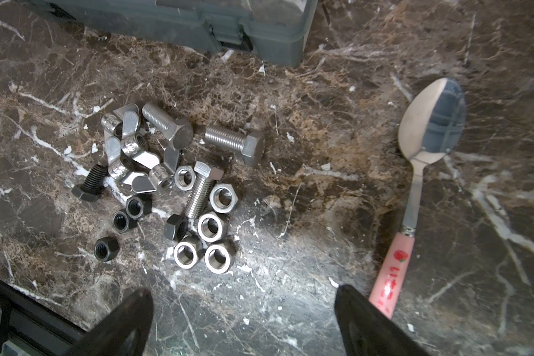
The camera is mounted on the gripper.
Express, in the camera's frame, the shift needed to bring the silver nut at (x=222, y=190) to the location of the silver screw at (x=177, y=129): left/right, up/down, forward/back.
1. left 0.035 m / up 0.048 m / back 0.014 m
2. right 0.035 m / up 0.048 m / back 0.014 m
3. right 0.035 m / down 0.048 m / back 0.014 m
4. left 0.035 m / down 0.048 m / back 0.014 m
1
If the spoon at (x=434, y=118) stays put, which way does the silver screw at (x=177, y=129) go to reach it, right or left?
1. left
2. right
2
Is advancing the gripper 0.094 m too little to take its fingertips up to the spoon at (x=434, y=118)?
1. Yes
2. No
2
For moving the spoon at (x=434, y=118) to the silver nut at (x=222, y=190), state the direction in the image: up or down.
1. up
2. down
2
